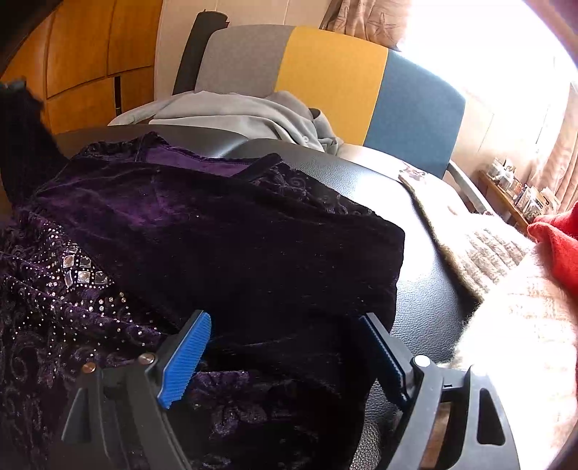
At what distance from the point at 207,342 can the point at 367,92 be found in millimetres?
906

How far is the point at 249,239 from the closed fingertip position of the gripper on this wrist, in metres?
0.064

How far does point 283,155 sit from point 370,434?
13.03 inches

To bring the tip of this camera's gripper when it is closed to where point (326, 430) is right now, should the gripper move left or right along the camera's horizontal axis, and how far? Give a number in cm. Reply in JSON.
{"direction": "right", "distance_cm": 2.1}

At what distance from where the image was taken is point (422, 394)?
5.1cm

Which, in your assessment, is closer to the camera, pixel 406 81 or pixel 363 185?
pixel 363 185

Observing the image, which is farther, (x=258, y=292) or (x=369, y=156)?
(x=369, y=156)

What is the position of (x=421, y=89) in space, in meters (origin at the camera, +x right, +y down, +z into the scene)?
(0.542, -0.638, 0.573)

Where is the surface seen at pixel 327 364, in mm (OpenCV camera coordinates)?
(25, 63, 116)

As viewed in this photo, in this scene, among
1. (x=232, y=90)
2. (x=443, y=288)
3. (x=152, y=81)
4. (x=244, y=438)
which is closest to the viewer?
(x=244, y=438)

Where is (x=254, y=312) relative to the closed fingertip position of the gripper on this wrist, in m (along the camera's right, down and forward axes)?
(-0.018, -0.001, 0.001)

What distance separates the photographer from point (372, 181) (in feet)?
0.998

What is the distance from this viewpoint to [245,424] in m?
0.088

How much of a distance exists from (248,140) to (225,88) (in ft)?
2.148

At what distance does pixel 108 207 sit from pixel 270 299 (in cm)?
18.7

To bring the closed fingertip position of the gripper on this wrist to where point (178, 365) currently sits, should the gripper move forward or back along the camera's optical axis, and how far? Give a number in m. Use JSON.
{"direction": "back", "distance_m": 0.055}

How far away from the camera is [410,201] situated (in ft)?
0.947

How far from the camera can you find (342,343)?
12.4 cm

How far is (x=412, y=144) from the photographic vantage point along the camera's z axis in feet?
2.314

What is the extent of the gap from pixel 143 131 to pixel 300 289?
0.437 metres

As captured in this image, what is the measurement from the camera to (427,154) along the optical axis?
27.95 inches

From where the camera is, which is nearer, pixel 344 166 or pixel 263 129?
pixel 344 166

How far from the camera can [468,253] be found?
195 millimetres

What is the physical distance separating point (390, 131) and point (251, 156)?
0.699 metres

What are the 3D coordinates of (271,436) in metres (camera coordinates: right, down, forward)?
(-0.006, 0.093, 0.086)

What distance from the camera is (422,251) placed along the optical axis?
21.5 cm

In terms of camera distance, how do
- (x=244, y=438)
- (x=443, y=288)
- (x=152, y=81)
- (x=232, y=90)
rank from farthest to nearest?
(x=152, y=81) > (x=232, y=90) > (x=443, y=288) > (x=244, y=438)
